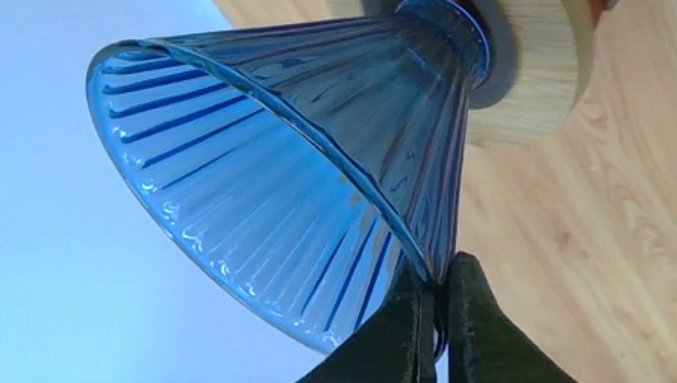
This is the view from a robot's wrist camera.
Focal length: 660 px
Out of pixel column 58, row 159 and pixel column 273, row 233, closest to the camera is pixel column 273, row 233.
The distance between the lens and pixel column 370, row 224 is 18 cm.
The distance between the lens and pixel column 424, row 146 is 14 cm.
